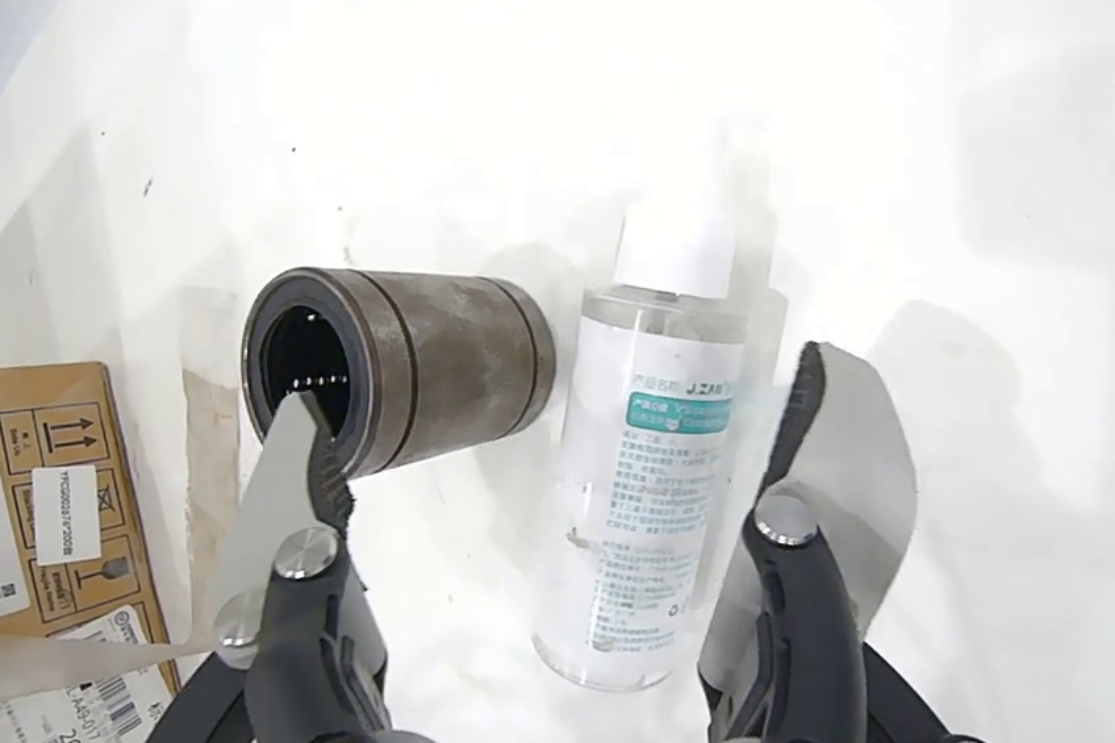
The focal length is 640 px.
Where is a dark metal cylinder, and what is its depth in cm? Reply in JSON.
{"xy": [433, 366], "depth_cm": 14.7}
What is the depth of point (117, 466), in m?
0.339
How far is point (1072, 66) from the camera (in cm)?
11.8
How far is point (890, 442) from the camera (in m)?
0.090
